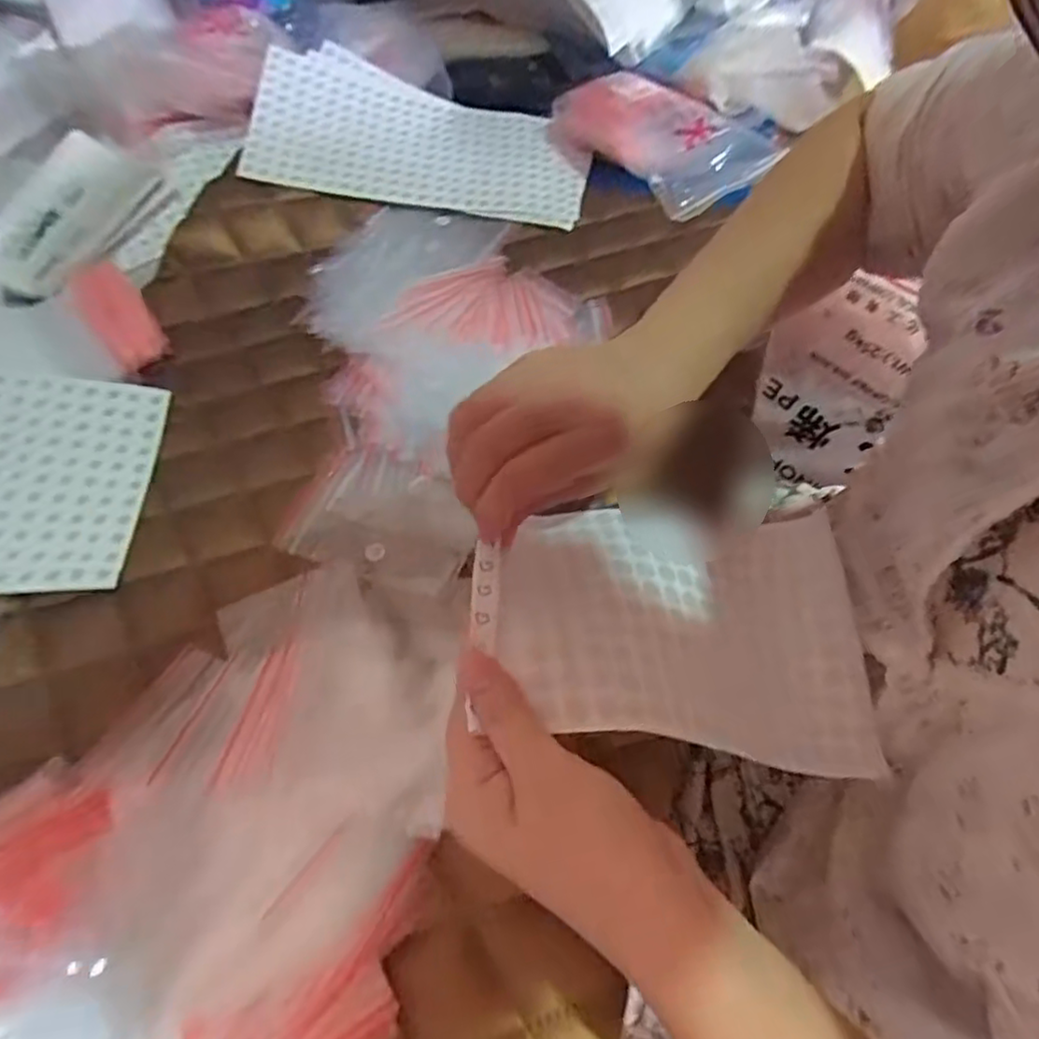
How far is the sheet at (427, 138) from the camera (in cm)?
51.3
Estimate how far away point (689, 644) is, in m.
0.275
